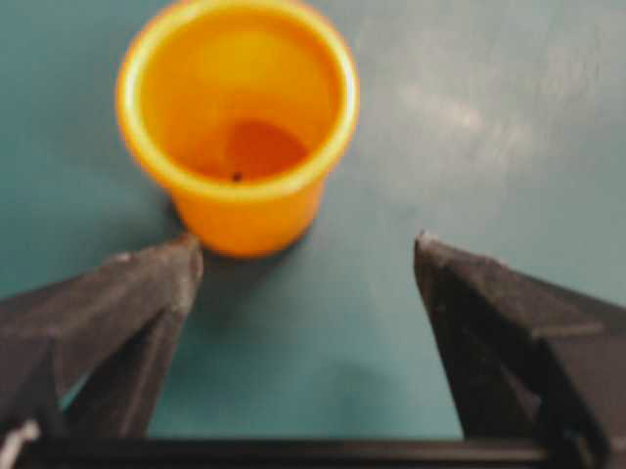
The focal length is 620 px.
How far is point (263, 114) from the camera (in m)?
0.224
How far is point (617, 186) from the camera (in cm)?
22.9
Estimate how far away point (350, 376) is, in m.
0.203
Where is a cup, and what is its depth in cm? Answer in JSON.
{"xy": [253, 211], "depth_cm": 16.7}
